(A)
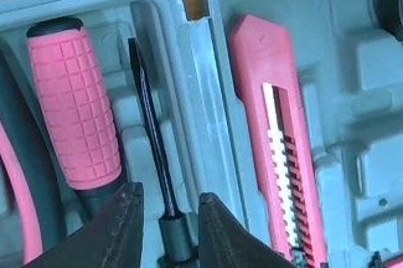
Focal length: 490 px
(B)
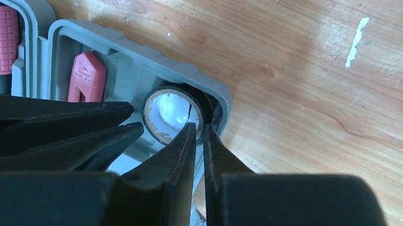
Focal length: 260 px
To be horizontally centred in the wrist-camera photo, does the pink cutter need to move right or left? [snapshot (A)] left
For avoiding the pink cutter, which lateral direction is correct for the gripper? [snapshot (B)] right
